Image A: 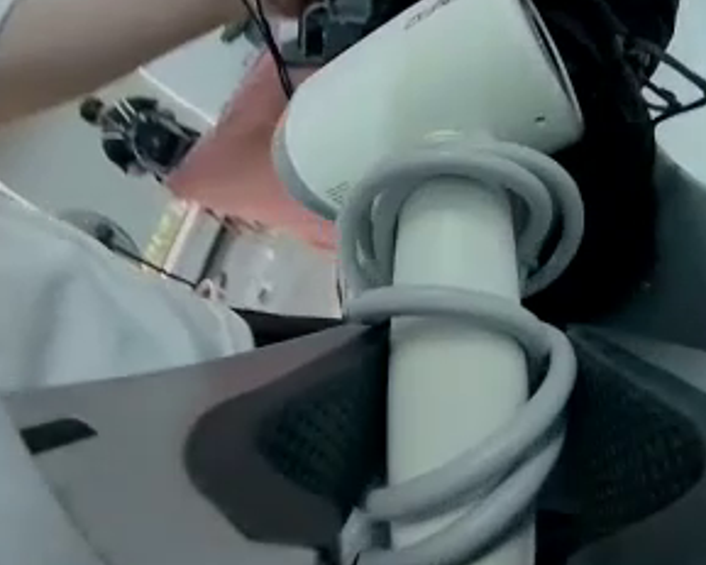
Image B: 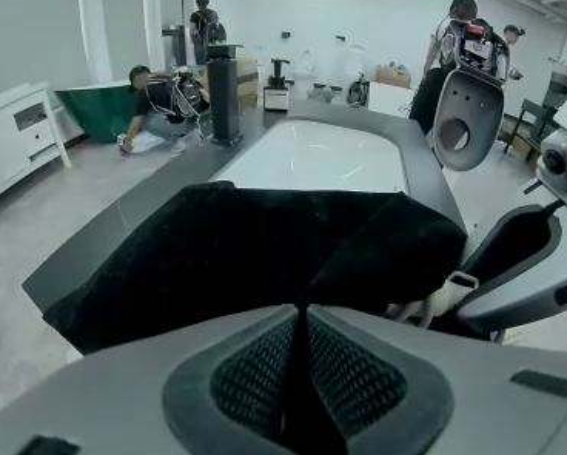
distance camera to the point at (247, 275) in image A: 314.6 cm
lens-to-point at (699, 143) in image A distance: 18.7 cm
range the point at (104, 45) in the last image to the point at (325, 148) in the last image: 312.6 cm
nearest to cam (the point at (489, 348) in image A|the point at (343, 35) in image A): the point at (489, 348) in image A
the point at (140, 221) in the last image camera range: 27.6 cm
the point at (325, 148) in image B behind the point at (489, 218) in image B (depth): 33.8 cm
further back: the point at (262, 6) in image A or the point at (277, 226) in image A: the point at (277, 226) in image A
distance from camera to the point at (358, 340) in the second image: 7.9 cm
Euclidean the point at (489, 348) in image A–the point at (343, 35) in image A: 23.5 cm
